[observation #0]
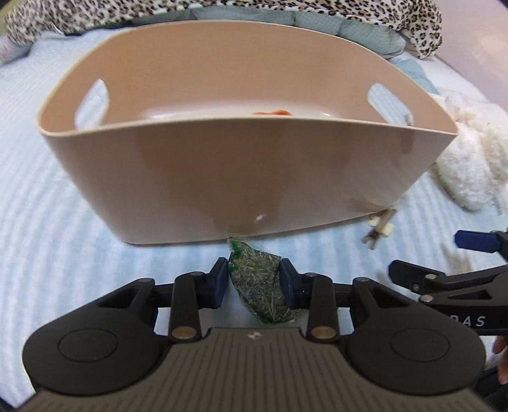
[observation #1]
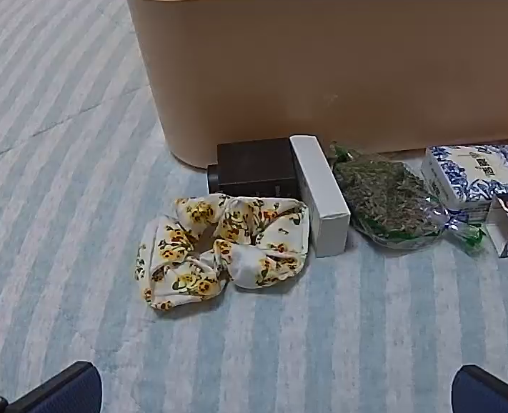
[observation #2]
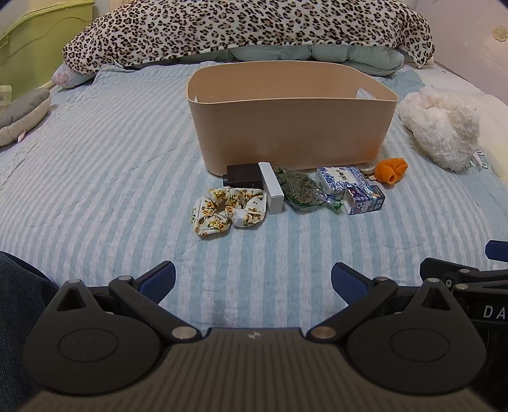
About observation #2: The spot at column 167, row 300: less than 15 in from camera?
Yep
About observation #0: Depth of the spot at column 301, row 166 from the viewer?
Depth: 4.3 in.
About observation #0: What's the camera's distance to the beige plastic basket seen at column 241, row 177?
The camera is 4.2 in from the beige plastic basket seen at column 241, row 177.
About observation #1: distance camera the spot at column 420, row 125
Around 11.6 in.
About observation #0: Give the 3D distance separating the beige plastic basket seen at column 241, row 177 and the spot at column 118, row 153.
Somewhere around 2.2 in.
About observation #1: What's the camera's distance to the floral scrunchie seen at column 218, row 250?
It's roughly 9.7 in from the lens.
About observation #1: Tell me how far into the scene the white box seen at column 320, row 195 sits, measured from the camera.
I'd estimate 9.9 in.
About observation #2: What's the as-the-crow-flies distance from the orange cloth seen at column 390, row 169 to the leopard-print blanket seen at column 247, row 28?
My estimate is 26.4 in.
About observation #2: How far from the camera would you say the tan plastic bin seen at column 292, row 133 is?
About 10.6 in from the camera.
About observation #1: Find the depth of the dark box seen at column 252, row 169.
The depth is 10.6 in.
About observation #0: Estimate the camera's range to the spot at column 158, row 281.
Somewhere near 5.9 in.
